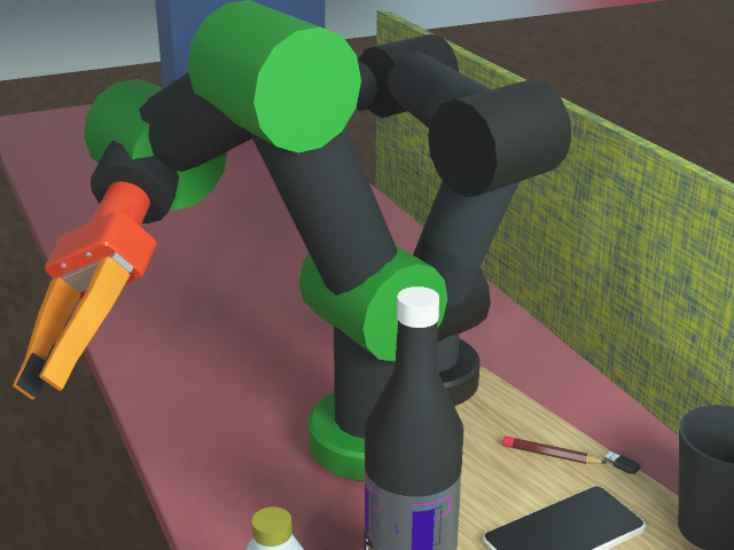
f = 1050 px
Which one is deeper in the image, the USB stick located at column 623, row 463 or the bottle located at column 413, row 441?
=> the USB stick
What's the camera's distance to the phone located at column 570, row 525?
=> approx. 97.1 cm
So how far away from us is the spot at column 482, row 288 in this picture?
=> approx. 113.1 cm
